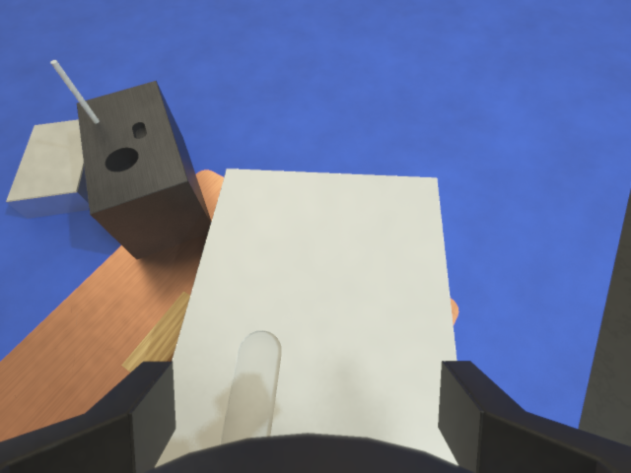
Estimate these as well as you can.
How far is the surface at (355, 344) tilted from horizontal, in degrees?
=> 0
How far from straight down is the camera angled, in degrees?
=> 31
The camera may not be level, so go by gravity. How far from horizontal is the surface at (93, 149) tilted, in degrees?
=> 0
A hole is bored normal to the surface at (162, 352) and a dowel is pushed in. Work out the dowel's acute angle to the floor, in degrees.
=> 90
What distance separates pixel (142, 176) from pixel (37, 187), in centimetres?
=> 13
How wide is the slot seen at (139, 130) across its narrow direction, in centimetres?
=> 1
